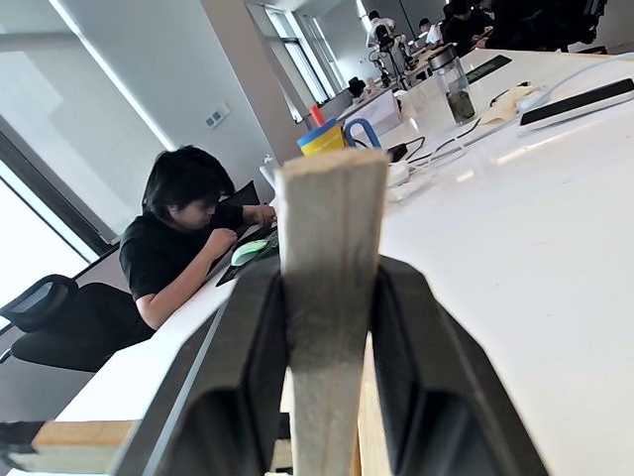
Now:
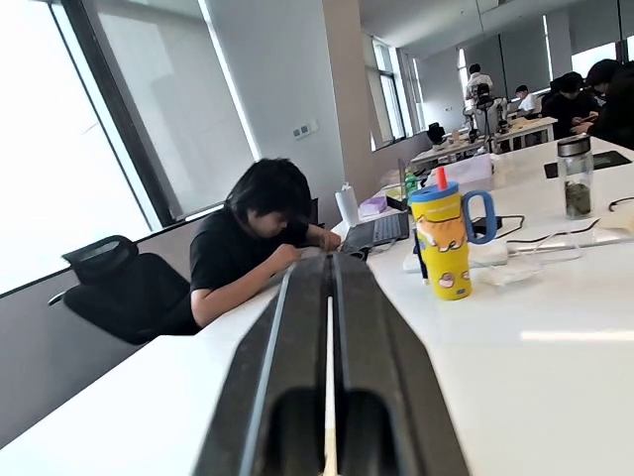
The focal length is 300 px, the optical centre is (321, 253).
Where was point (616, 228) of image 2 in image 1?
[493, 120]
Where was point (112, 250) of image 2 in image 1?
[49, 292]
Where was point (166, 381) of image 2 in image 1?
[126, 387]
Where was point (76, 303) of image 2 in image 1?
[27, 352]
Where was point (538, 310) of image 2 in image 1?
[429, 208]
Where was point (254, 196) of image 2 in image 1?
[167, 191]
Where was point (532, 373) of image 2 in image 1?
[421, 257]
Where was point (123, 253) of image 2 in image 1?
[61, 291]
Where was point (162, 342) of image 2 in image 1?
[120, 358]
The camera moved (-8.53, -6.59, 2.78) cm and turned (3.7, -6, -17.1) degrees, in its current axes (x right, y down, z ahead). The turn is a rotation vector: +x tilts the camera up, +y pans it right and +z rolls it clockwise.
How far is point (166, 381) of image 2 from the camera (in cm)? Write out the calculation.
Same point in image 1: (126, 387)
Lens distortion: small
With the camera's turn undone = (126, 387) rotated by (-3.7, 6, 17.1) degrees = (132, 344)
Shift in y = 344 - 381 = -37 px
Pixels from centre = 344 - 253 = 91 px
Depth = (focal length * move down - pixels from centre * move ahead) / shift = (300 * (-6.59) - 91 * 2.78) / (-37) = (-1977 - 252.98) / (-37) = -2229.98 / (-37) = 60.3 cm
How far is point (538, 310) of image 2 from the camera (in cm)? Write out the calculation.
Same point in image 1: (429, 208)
Lens distortion: small
With the camera's turn undone = (429, 208) rotated by (-3.7, 6, 17.1) degrees = (471, 266)
Shift in x = 471 - 538 = -67 px
Pixels from centre = 471 - 321 = 150 px
Depth = (focal length * move right - pixels from centre * move ahead) / shift = (300 * (-8.53) - 150 * 2.78) / (-67) = (-2559 - 417) / (-67) = -2976 / (-67) = 44.4 cm
